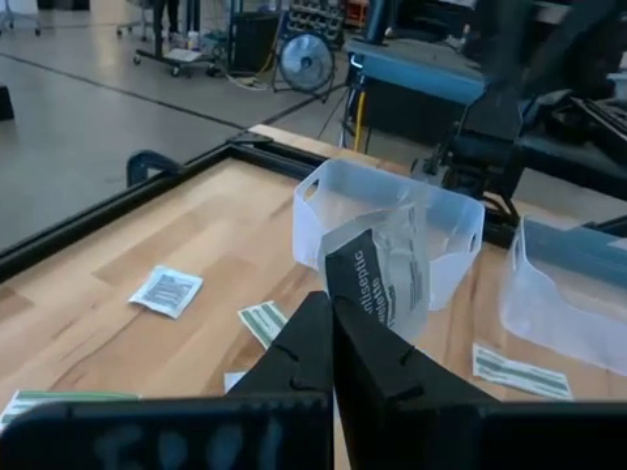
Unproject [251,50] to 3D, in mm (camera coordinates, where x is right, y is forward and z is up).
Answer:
(-589, 3964, 1741)

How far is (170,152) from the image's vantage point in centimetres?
262.8

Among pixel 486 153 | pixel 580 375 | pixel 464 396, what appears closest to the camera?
pixel 464 396

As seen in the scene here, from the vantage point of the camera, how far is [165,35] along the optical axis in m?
4.242

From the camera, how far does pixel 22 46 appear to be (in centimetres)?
407.4

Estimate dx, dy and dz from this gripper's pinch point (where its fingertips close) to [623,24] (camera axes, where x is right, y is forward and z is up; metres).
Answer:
(0.156, 0.116, 0.130)

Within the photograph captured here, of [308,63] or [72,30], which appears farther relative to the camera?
[72,30]

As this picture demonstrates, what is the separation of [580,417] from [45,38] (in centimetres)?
569.3

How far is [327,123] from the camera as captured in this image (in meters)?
3.390

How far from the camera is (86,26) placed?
201.27 inches

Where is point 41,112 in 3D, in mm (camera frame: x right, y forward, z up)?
(-1888, 2835, 847)

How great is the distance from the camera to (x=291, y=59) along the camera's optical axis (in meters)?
3.665

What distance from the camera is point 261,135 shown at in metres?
0.758

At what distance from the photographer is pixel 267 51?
4.000 m

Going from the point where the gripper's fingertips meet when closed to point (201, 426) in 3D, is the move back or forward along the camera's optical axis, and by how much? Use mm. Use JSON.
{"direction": "back", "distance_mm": 75}

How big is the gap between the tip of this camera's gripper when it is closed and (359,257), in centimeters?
2.1

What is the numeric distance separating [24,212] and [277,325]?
6.550 ft

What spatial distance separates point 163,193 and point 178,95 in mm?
3289

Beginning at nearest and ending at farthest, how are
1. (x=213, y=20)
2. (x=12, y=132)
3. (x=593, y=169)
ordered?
(x=593, y=169)
(x=12, y=132)
(x=213, y=20)

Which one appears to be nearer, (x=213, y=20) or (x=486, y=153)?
(x=486, y=153)

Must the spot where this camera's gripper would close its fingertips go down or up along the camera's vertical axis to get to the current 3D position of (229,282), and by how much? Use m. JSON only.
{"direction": "down", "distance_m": 0.029}

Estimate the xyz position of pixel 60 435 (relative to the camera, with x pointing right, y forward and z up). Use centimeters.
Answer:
(-2.2, 3.5, -1.7)

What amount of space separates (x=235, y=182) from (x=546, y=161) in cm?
58.5

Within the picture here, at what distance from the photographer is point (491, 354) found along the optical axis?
408mm

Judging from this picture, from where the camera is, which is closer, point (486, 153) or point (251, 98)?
point (486, 153)

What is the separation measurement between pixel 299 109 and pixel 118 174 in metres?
1.803

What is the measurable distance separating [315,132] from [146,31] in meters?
2.717
